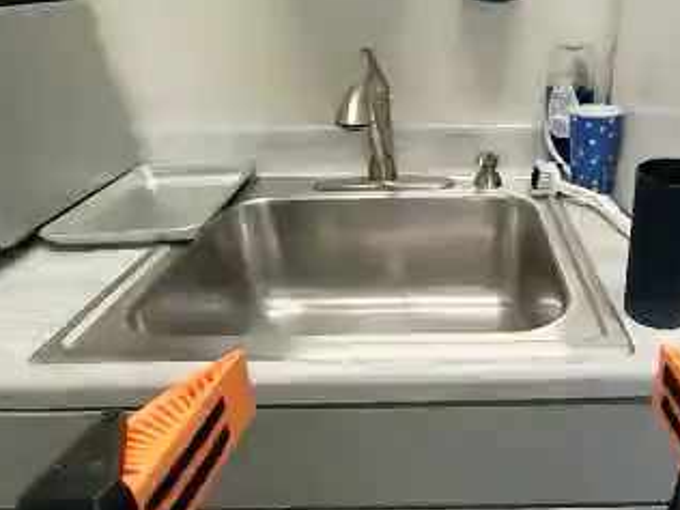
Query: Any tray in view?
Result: yep
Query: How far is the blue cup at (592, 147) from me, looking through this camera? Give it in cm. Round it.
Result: 76cm
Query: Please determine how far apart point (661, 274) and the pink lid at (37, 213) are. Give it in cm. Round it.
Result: not in view
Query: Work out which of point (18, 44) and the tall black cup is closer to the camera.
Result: the tall black cup
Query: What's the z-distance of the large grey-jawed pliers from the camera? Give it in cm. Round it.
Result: not found
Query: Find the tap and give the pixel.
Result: (369, 117)
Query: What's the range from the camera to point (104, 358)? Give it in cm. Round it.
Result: 59cm
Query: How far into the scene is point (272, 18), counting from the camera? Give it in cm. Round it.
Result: 94cm
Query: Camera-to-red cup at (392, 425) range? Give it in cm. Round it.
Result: not in the image
